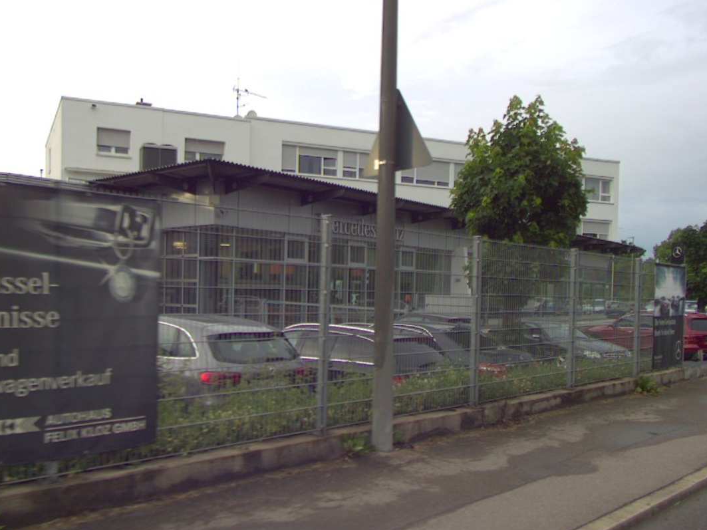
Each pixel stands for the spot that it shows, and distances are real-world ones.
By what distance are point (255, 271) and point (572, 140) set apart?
10.7m

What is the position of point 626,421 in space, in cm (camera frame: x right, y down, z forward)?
(322, 182, 840)

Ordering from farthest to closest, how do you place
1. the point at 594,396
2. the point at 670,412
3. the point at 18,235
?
the point at 594,396 → the point at 670,412 → the point at 18,235

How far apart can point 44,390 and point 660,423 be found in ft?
23.5

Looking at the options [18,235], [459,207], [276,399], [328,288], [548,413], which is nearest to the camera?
[18,235]

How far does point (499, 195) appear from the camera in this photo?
12.7 metres

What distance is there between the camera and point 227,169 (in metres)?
19.3

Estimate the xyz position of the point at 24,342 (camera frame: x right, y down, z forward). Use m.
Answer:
(-2.03, 0.45, 3.82)

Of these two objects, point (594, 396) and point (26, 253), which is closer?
point (26, 253)

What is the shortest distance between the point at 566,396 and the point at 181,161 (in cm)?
1262

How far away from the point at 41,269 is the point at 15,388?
0.73 meters

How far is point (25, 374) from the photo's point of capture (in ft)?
12.5

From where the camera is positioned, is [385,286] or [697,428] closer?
[385,286]

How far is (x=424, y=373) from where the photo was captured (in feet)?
25.7

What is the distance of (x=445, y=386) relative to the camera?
24.7 ft

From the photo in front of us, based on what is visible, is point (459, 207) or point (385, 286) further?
point (459, 207)

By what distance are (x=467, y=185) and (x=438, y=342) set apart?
6.67m

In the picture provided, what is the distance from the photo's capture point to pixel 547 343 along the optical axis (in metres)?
8.99

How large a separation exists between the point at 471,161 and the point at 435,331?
692 centimetres

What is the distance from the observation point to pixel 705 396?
11075 millimetres

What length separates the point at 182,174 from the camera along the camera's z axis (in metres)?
19.9

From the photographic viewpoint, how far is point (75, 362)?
406cm

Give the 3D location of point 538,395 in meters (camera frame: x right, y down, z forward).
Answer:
(2.32, 1.61, 8.80)
